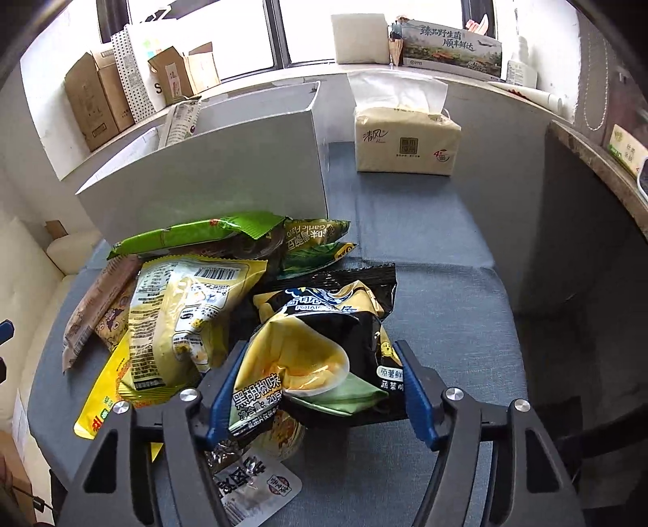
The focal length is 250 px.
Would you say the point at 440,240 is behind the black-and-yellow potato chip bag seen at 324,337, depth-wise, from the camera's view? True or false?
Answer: true
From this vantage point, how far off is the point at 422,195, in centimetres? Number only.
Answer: 26.1
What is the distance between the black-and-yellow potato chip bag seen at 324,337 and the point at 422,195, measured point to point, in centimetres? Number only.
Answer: 23.4
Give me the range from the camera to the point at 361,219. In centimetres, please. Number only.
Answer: 24.3
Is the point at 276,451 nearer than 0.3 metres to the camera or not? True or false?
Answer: true
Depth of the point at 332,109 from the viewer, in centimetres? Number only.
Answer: 34.3
